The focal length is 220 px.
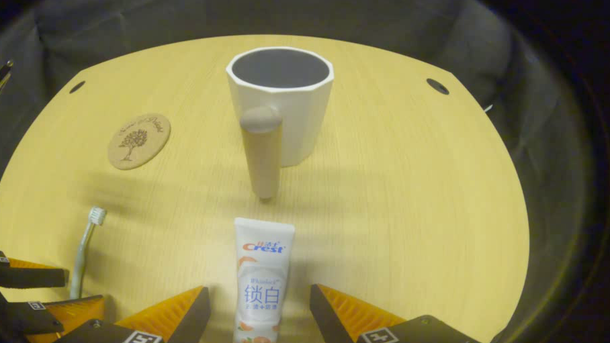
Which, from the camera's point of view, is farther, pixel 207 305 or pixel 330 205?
pixel 330 205

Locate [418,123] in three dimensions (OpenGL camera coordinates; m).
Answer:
(0.157, 0.079, -0.270)

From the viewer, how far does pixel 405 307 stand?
14.4cm

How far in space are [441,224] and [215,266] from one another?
0.721 ft

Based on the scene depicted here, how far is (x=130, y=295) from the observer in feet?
0.377

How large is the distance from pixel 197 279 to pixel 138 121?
22.9cm

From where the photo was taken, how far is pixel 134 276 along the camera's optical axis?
126 millimetres

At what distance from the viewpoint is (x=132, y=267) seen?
0.130m

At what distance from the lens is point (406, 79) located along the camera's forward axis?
13.58 inches

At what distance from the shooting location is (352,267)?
0.160 m

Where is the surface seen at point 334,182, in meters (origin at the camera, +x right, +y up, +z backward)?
(0.028, -0.010, -0.202)

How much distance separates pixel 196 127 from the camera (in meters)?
0.222

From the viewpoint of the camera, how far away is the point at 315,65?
15.8 centimetres

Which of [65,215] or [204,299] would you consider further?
[65,215]

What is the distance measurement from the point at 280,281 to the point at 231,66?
16.7 centimetres

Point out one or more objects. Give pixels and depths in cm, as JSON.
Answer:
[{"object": "toothpaste", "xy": [258, 297], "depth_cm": 10.8}]

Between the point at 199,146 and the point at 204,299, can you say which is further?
the point at 199,146

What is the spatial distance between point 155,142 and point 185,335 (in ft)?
0.705
